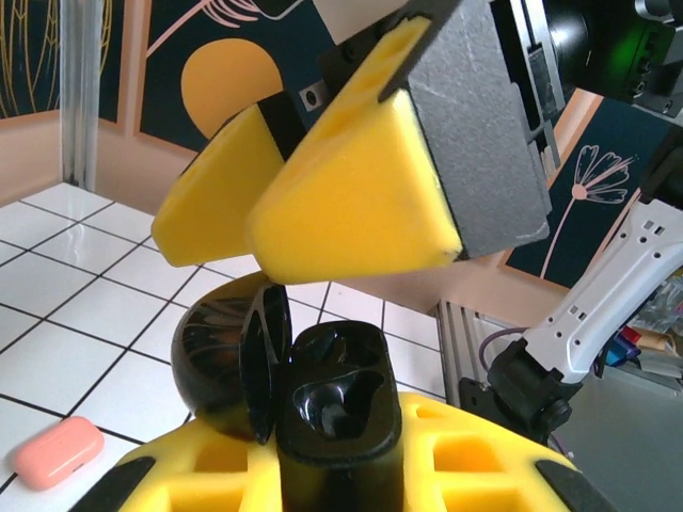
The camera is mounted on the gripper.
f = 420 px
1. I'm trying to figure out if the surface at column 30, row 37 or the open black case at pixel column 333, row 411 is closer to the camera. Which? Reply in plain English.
In the comparison between the surface at column 30, row 37 and the open black case at pixel column 333, row 411, the closer to the camera is the open black case at pixel column 333, row 411.
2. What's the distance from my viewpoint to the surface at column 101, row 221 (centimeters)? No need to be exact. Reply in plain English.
In this image, the depth of the surface at column 101, row 221 is roughly 67cm.
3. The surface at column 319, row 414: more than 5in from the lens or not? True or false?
false
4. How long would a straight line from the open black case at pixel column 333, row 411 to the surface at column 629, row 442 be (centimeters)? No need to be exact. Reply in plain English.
The distance from the open black case at pixel column 333, row 411 to the surface at column 629, row 442 is 74cm.
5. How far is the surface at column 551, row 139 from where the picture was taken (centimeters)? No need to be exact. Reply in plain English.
The surface at column 551, row 139 appears at a camera distance of 13cm.
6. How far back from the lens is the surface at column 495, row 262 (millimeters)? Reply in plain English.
The surface at column 495, row 262 is at a depth of 765mm.
